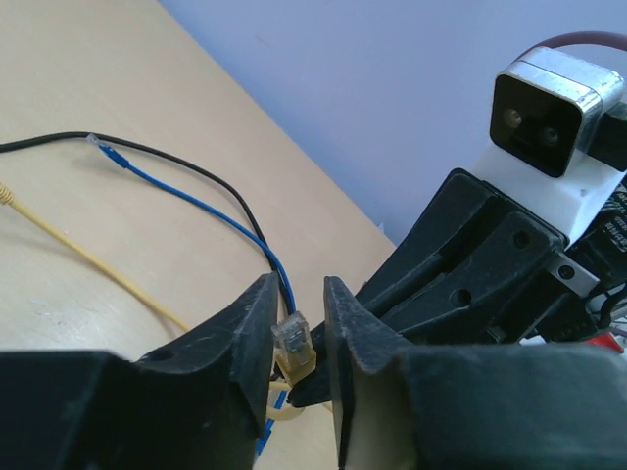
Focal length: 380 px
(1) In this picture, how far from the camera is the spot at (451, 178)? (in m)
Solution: approximately 0.179 meters
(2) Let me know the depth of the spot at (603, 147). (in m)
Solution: approximately 0.151 meters
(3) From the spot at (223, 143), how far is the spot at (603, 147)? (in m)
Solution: approximately 0.488 meters
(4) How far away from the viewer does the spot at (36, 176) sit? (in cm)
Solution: approximately 33.2 centimeters
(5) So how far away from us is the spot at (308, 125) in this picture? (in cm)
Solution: approximately 72.3 centimeters
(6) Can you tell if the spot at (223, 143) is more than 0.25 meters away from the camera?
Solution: yes
